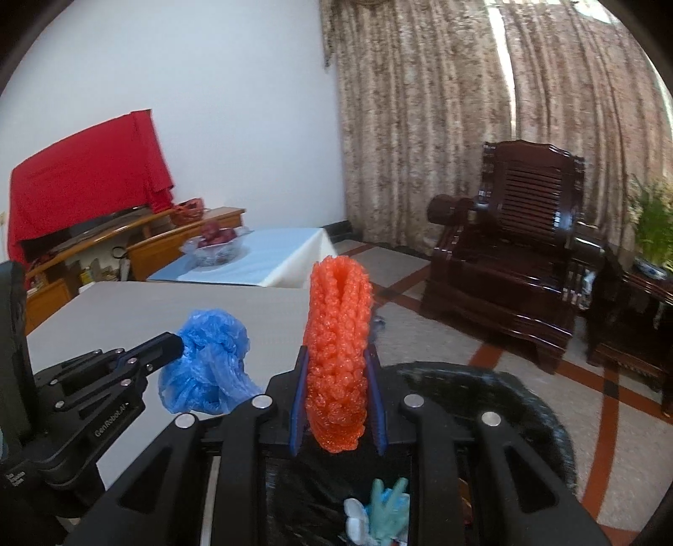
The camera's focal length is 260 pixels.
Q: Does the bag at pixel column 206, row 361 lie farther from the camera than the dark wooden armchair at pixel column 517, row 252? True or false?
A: false
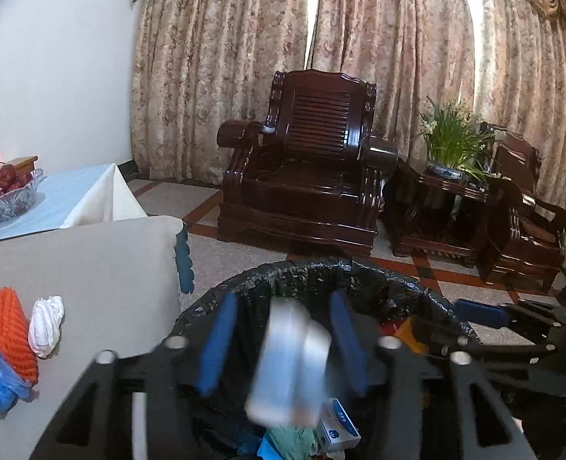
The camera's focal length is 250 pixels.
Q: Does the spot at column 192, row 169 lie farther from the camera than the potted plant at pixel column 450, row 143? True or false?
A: true
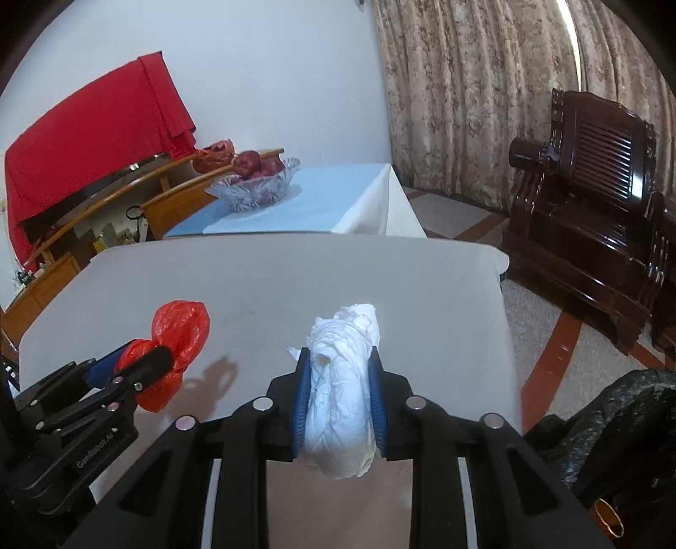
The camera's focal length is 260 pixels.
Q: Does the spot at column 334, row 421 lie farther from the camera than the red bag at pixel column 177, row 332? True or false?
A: false
